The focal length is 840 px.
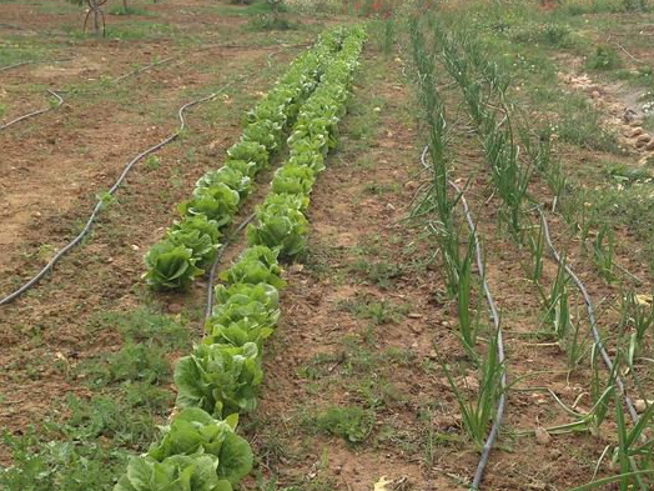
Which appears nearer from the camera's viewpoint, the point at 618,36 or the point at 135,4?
the point at 618,36

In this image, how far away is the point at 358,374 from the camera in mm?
3972

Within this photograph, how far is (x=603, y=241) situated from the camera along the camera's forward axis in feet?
17.6

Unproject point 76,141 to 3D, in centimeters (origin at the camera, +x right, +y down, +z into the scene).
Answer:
(-233, -96, 821)

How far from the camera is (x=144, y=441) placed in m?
3.45

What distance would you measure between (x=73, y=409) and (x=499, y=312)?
220cm

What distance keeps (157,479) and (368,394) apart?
1.21m

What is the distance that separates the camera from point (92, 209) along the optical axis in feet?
20.6

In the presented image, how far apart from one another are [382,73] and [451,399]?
31.0ft

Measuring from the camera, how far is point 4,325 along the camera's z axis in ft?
14.7

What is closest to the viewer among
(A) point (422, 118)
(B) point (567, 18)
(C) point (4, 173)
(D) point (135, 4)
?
(C) point (4, 173)

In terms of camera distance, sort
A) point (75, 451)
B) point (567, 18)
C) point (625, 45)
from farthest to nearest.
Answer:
1. point (567, 18)
2. point (625, 45)
3. point (75, 451)

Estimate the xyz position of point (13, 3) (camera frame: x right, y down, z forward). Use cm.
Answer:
(-772, -597, 2197)

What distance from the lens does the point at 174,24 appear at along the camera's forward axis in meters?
18.8

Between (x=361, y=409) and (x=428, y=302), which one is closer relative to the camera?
(x=361, y=409)

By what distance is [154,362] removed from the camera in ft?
13.2

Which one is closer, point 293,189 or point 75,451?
point 75,451

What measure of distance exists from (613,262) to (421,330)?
1387 mm

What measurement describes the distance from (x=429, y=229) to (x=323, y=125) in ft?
8.60

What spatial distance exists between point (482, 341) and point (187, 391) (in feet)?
5.06

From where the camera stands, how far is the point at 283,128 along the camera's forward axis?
29.2ft

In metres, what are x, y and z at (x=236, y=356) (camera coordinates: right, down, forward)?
(-0.36, 0.45, 3.46)

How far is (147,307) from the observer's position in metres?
4.68
